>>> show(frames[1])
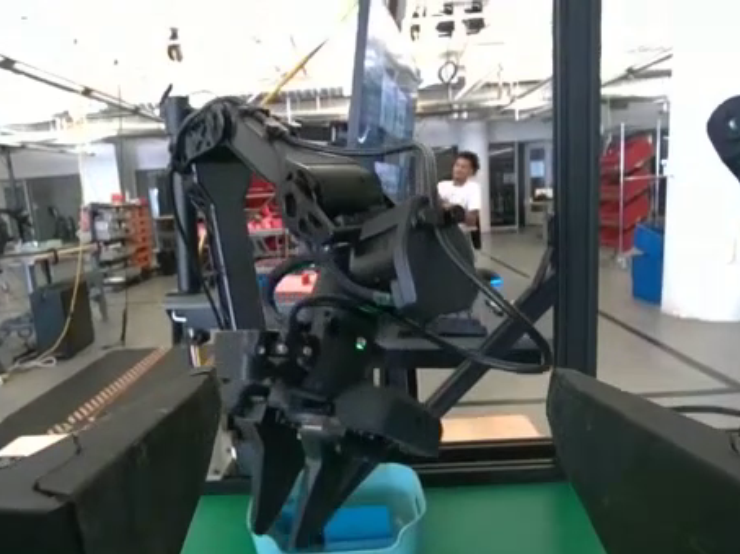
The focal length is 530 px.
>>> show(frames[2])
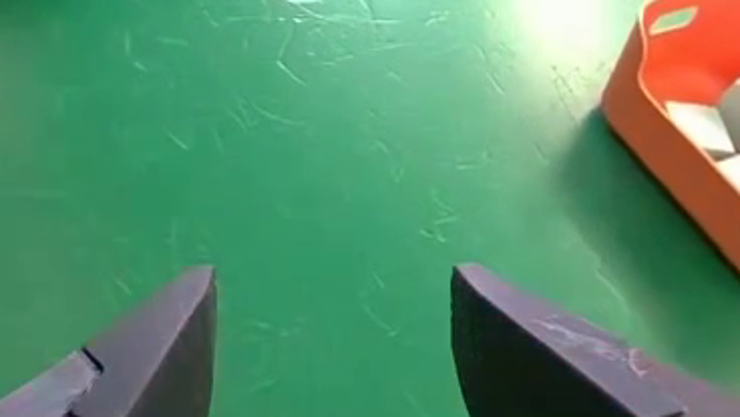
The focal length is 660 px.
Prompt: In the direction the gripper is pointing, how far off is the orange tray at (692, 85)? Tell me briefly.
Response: 260 mm in the pointing direction.

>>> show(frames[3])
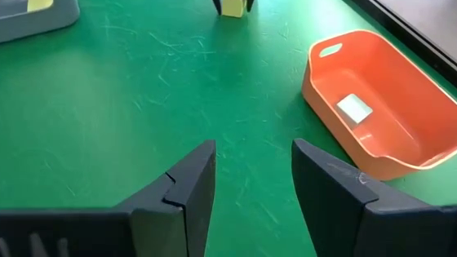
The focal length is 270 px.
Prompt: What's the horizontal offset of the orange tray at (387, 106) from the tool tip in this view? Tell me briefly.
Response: 166 mm right, more or less.

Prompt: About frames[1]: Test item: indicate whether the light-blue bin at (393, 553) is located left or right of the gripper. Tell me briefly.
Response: The light-blue bin at (393, 553)? right.

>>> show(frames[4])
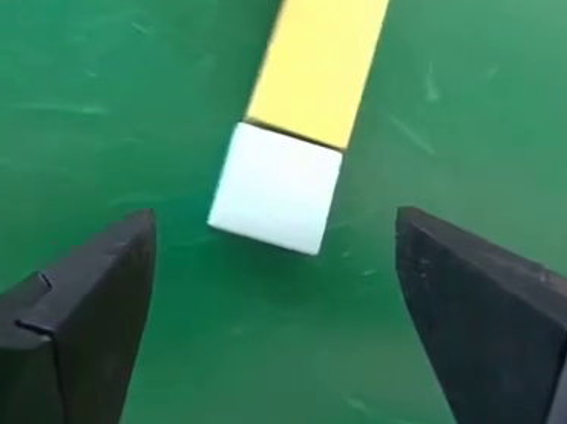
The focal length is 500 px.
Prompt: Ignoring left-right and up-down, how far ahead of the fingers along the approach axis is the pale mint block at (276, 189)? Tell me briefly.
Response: It's 33 mm.

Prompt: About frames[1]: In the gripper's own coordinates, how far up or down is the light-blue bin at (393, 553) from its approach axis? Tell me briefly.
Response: Estimate: 296 mm down.

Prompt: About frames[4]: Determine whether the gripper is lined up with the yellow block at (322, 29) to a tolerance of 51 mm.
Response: Yep

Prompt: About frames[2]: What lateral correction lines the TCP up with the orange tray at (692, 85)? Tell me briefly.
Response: That's 211 mm right.

